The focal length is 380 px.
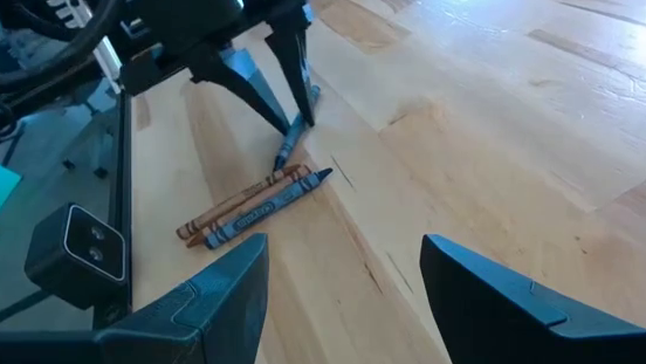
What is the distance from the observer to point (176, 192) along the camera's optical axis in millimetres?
301

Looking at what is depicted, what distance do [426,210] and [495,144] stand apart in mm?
58

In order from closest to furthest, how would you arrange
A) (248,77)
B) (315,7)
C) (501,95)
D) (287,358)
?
(287,358)
(501,95)
(248,77)
(315,7)

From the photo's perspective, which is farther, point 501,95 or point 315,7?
point 315,7

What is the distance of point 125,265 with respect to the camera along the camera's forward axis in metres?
0.244

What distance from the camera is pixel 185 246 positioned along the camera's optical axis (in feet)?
0.833

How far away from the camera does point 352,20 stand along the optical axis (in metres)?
0.394

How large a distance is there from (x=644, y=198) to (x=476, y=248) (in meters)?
0.075

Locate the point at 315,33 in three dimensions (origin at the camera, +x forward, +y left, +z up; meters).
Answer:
(0.405, 0.008, 0.156)

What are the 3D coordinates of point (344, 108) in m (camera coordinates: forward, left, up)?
(0.296, -0.016, 0.056)

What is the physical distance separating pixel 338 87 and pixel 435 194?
5.78 inches

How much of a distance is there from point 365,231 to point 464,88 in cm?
12.7

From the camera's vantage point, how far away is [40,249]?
0.208m

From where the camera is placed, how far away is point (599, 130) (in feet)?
0.659

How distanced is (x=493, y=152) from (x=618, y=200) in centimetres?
6.3

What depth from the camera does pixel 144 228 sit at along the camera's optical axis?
0.933 ft

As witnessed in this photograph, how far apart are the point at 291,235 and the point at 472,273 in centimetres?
15.5

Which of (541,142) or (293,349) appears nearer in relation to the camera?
(293,349)

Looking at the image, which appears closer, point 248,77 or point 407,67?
point 248,77

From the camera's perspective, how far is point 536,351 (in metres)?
0.062

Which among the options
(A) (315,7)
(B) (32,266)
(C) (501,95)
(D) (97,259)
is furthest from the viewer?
(A) (315,7)

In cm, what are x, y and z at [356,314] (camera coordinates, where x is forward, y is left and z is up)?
(18.0, -1.6, -6.2)

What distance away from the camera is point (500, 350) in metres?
0.071
